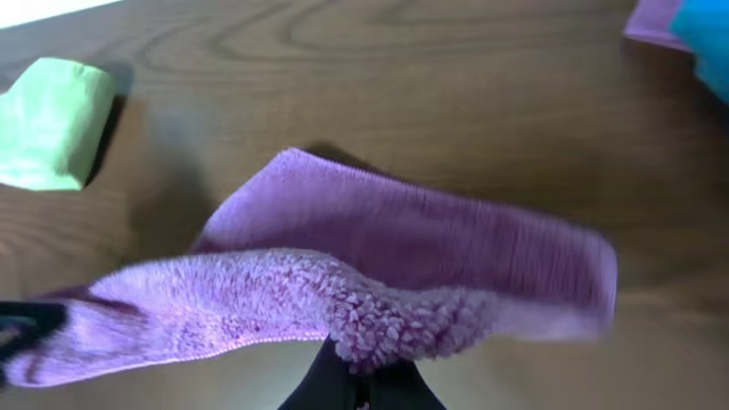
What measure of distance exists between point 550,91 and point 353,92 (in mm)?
152

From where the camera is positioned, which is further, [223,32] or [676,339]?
[223,32]

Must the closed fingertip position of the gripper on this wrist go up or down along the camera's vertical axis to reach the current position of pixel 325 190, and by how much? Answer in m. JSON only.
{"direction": "up", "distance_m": 0.045}

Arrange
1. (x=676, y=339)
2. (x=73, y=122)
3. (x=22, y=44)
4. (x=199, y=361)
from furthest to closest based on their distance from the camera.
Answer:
(x=22, y=44) → (x=73, y=122) → (x=199, y=361) → (x=676, y=339)

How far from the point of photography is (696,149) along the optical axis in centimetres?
21.9

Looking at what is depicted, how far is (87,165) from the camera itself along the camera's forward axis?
15.40 inches

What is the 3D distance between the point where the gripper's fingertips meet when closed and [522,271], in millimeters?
163

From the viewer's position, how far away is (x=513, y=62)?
0.28 m

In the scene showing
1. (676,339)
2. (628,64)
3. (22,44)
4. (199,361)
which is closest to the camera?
(676,339)

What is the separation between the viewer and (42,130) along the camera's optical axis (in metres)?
0.38

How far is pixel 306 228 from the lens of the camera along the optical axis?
0.28 metres

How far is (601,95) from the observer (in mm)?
247

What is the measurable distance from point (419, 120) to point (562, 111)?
99mm

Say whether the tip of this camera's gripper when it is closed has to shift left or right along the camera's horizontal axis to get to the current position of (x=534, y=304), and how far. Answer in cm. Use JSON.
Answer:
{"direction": "right", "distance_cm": 10.3}

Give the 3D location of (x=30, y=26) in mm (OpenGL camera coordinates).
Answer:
(-502, 268, -556)

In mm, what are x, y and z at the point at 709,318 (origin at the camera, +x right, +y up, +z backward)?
(185, -61, -195)

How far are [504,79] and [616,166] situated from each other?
0.324 ft

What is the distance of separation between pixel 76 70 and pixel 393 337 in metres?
0.47

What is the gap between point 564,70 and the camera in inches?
10.30

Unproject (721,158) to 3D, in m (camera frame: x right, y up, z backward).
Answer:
(0.210, 0.026, -0.214)

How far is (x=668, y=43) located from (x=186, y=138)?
0.40 m

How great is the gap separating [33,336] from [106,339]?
3.4 centimetres

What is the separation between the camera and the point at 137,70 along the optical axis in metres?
0.43

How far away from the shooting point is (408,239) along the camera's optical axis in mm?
252

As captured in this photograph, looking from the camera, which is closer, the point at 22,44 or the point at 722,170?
the point at 722,170

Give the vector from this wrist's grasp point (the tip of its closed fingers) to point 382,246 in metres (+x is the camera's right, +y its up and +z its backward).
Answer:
(0.015, 0.005, -0.161)

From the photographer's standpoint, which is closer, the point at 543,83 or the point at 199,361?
the point at 543,83
